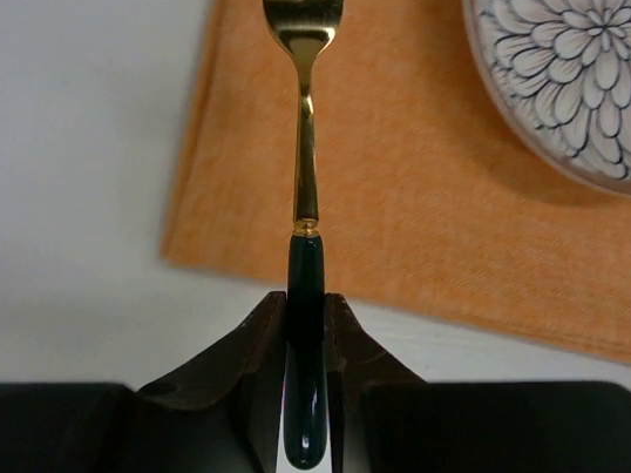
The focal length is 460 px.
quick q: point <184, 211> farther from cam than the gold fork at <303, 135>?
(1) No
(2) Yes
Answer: (2) Yes
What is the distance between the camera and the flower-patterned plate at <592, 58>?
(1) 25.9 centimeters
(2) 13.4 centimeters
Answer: (1) 25.9 centimeters
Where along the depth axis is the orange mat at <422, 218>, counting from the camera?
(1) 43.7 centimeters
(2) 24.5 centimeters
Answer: (2) 24.5 centimeters
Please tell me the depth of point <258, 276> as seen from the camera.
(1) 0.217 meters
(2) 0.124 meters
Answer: (1) 0.217 meters
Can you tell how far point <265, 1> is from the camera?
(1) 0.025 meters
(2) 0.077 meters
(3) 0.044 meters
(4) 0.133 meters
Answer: (4) 0.133 meters
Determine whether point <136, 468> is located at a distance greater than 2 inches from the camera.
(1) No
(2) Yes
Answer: (1) No
